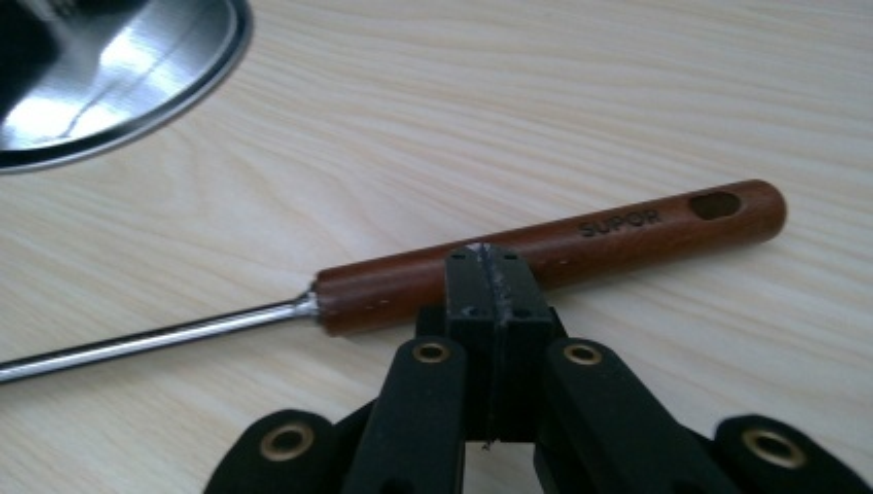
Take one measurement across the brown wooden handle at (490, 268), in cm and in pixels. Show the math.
True span ~ 12.6 cm
Edge pixels: (319, 305), (786, 205)
Span in the image = sqrt((786 - 319)**2 + (305 - 205)**2) = 478 px
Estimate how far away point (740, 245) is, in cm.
12.1
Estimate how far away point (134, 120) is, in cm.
17.1
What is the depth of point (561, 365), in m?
0.066
